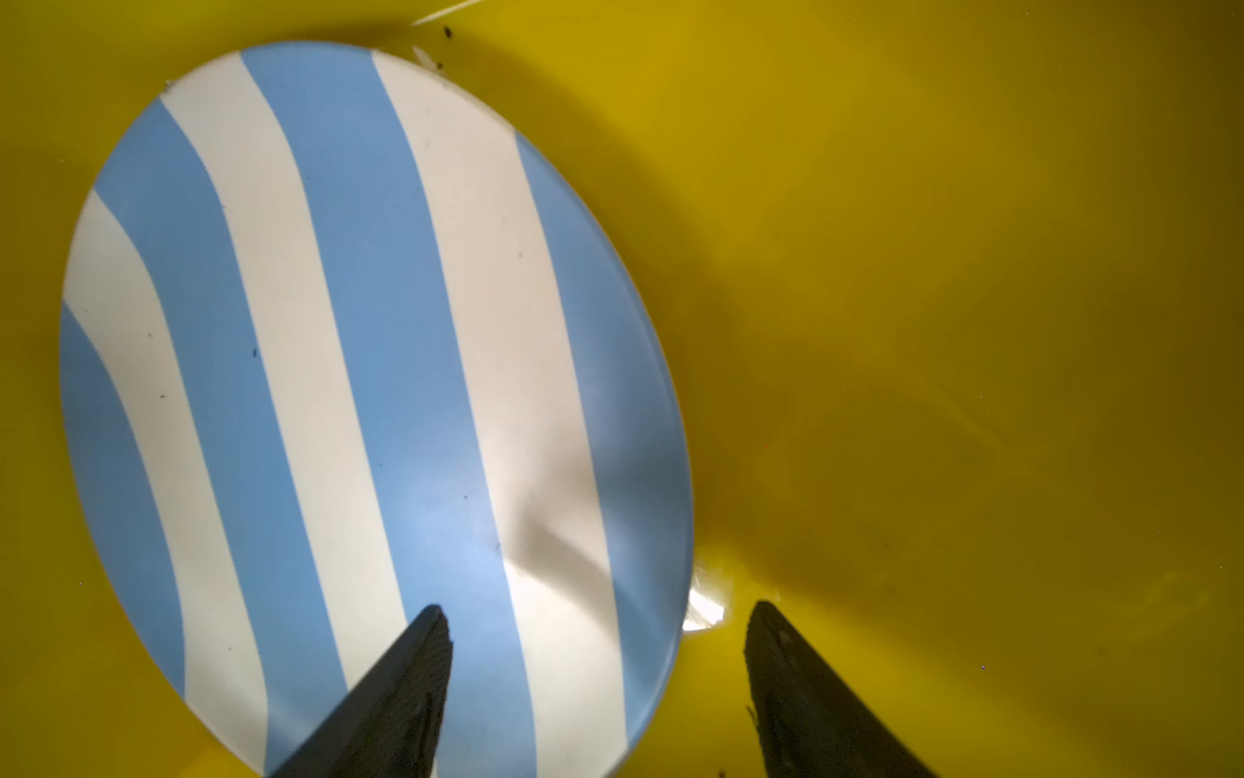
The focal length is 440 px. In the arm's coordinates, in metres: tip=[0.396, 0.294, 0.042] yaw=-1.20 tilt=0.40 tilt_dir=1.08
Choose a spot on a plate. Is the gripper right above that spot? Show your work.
Plate: pixel (370, 377)
Spot straight below the gripper: (602, 598)
Offset right in the picture: about -0.061 m
Offset up in the picture: about 0.047 m
Picture right, in the arm's axes = (cos(yaw), sin(yaw)) = (cos(-1.20), sin(-1.20)) = (0.362, -0.932)
Picture up, in the arm's axes = (-sin(yaw), cos(yaw)) = (0.932, 0.362)
Move = offset right * picture right + offset up * picture up = -0.061 * (0.362, -0.932) + 0.047 * (0.932, 0.362) = (0.022, 0.074) m
Target = tip + move = (0.396, 0.294) + (0.022, 0.074) = (0.418, 0.368) m
Distance to move = sqrt(0.022^2 + 0.074^2) = 0.077 m
Lined up (within 0.02 m)? 0.077 >= 0.02, so no
